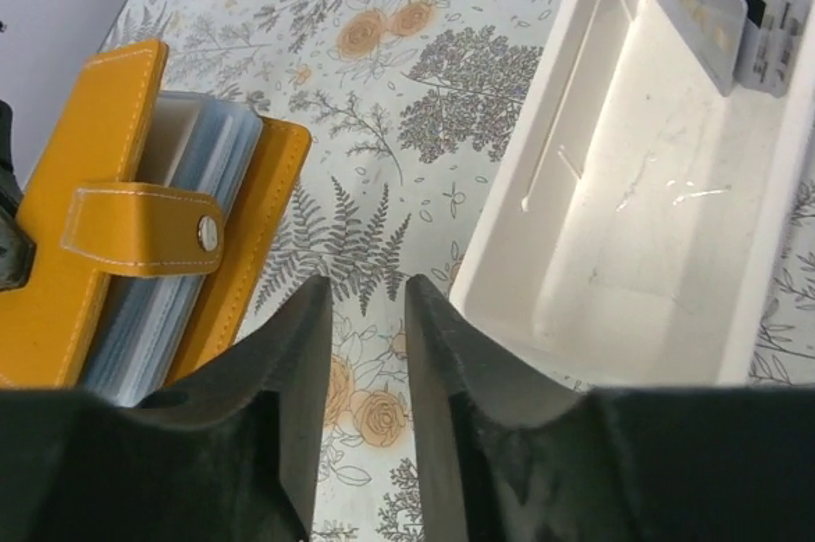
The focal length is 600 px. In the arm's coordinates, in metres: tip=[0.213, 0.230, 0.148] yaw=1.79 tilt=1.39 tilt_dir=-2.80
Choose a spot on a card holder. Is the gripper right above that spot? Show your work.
Card holder: pixel (111, 225)
Going straight down, the gripper lands at: (558, 386)
Gap right in the picture ≈ -0.047 m
Gap up in the picture ≈ 0.014 m
Picture right, in the arm's axes = (cos(yaw), sin(yaw)) = (cos(1.79), sin(1.79)) = (-0.217, 0.976)
Picture up, in the arm's axes = (-sin(yaw), cos(yaw)) = (-0.976, -0.217)
Move = gap right × picture right + gap up × picture up = -0.047 × (-0.217, 0.976) + 0.014 × (-0.976, -0.217) = (-0.003, -0.049) m
Target = tip + move = (0.213, 0.230) + (-0.003, -0.049) = (0.210, 0.181) m
Distance to move = √((-0.003)² + (-0.049)²) = 0.049 m
Lined up (within 0.02 m)? 0.049 ≥ 0.02, so no
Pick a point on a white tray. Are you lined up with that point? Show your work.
White tray: pixel (612, 281)
Going straight down, the gripper lands at: (558, 386)
Gap right in the picture ≈ 0.031 m
Gap up in the picture ≈ 0.040 m
Picture right, in the arm's axes = (cos(yaw), sin(yaw)) = (cos(1.79), sin(1.79)) = (-0.217, 0.976)
Picture up, in the arm's axes = (-sin(yaw), cos(yaw)) = (-0.976, -0.217)
Move = gap right × picture right + gap up × picture up = 0.031 × (-0.217, 0.976) + 0.040 × (-0.976, -0.217) = (-0.046, 0.022) m
Target = tip + move = (0.213, 0.230) + (-0.046, 0.022) = (0.167, 0.252) m
Distance to move = √((-0.046)² + 0.022²) = 0.051 m
Lined up (within 0.02 m)? 0.051 ≥ 0.02, so no
